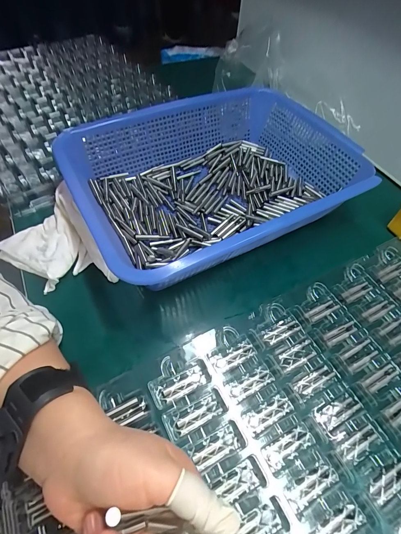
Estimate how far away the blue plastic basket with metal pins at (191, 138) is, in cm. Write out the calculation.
Opposite edges: (104, 261), (361, 147)
Physical size: about 38.8 cm
Size in pixels = sqrt((361 - 104)^2 + (261 - 147)^2) = 281 px
Focal length: about 290 px
Depth = focal length * physical size / size in pixels = 290 * 38.8 / 281 = 40.0 cm
